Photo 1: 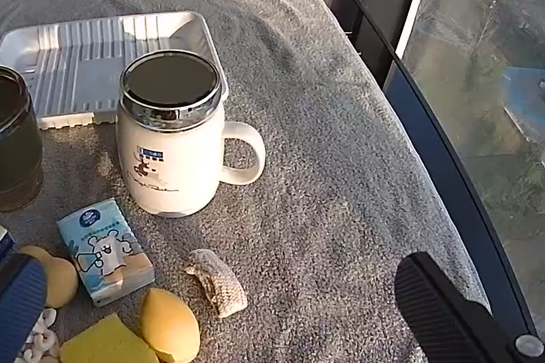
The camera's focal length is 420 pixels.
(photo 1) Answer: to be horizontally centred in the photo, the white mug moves right.
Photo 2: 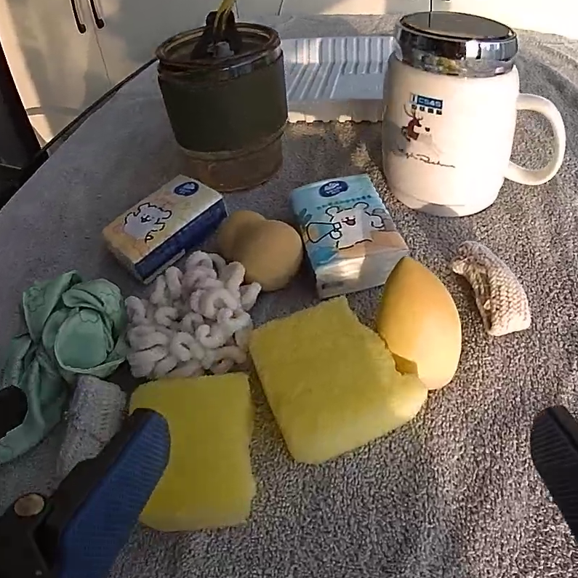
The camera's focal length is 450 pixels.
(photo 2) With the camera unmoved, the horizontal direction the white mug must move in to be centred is left.
